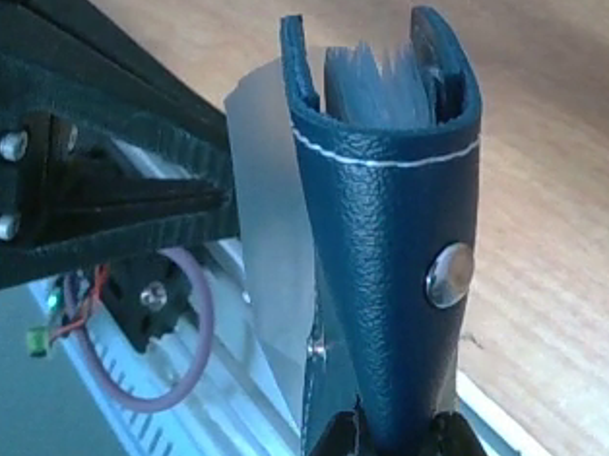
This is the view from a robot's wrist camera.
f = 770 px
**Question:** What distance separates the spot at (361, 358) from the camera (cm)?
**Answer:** 8.0 cm.

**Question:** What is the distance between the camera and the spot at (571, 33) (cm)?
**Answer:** 26.2 cm.

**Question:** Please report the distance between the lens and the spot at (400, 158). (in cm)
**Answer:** 6.8 cm.

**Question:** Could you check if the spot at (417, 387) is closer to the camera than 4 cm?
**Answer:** No.

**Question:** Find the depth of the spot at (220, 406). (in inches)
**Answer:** 15.0 in.

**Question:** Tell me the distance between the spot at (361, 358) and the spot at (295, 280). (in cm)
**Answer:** 5.3 cm.

